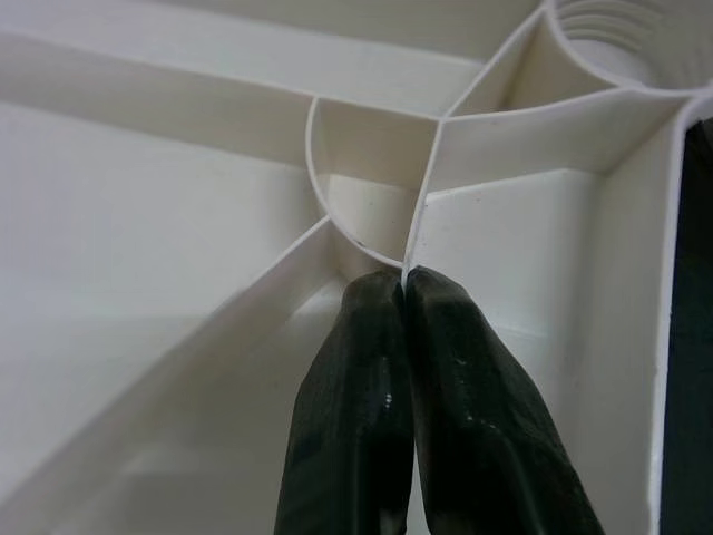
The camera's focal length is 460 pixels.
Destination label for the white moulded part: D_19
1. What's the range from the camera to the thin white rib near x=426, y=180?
119 millimeters
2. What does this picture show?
A pair of dark gripper fingers reaches into a white plastic piece divided into compartments by thin ribs, with a ridged round opening in one corner.
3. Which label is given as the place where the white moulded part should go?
D_19
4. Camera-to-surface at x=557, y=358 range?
112 millimeters
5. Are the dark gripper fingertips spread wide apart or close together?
The fingertips are close together.
